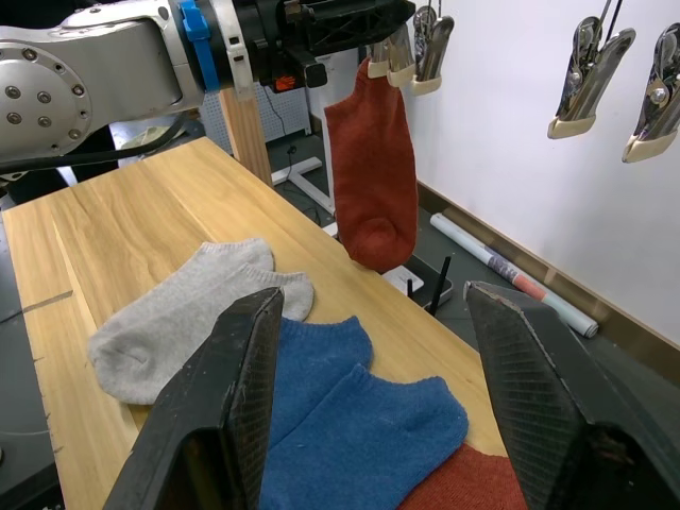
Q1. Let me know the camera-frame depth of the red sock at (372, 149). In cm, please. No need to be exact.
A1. 34 centimetres.

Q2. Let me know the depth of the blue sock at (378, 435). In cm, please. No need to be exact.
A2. 28 centimetres.

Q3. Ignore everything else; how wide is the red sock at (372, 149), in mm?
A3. 70 millimetres.

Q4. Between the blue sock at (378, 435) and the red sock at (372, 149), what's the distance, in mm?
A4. 217 millimetres.

